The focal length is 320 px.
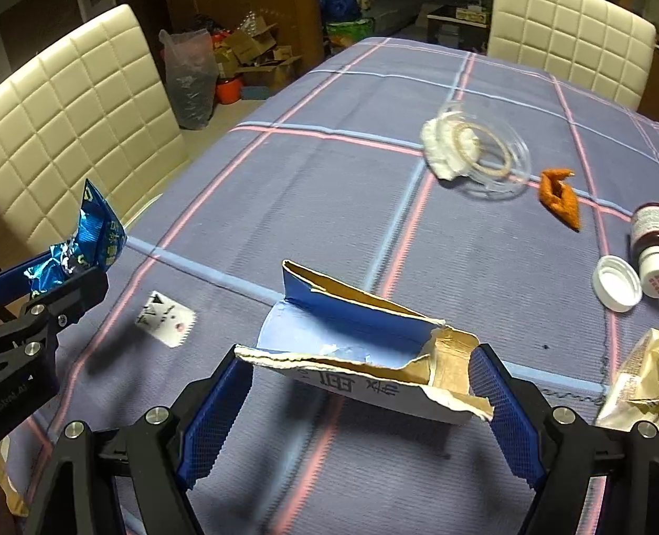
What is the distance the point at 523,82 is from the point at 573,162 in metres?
0.22

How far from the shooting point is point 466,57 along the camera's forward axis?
417 millimetres

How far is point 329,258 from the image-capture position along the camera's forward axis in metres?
0.20

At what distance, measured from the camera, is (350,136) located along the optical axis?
0.906 feet

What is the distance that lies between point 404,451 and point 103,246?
172mm

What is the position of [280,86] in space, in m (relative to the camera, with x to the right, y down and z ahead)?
(-0.370, -1.267, 2.006)

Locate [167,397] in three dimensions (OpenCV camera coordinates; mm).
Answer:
(-90, 70, 151)

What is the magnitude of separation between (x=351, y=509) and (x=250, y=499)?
46 millimetres

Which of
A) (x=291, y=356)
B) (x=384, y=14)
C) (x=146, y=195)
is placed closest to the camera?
(x=291, y=356)

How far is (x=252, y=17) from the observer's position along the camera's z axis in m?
1.72

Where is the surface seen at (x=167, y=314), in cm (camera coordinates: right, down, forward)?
(-10.1, 2.9, 18.3)

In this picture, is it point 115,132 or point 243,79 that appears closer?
point 115,132

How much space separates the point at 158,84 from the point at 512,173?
607mm

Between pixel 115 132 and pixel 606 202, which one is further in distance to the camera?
pixel 115 132

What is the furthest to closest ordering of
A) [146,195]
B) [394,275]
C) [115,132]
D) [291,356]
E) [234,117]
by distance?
[234,117], [146,195], [115,132], [394,275], [291,356]

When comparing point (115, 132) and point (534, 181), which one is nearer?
point (534, 181)

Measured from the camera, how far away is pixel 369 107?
0.31 metres

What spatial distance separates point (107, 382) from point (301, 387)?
4.96 inches

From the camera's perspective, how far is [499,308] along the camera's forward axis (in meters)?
0.16

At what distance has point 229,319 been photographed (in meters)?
0.18

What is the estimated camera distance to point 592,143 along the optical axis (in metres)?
0.26

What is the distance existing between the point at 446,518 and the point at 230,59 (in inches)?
97.97

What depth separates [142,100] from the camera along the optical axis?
1.551 feet
